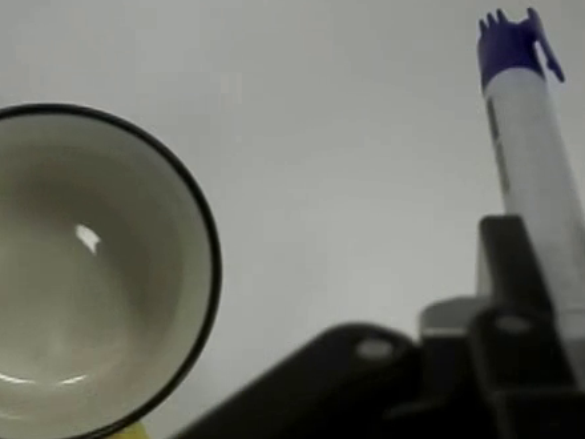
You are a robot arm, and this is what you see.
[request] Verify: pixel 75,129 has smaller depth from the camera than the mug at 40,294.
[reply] Yep
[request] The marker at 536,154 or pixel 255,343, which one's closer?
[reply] The marker at 536,154
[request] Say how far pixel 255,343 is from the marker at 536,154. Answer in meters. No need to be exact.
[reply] 0.21 m
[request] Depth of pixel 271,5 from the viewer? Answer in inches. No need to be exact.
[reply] 15 in
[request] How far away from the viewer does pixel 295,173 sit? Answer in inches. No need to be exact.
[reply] 15 in
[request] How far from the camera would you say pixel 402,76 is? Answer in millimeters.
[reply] 399 mm
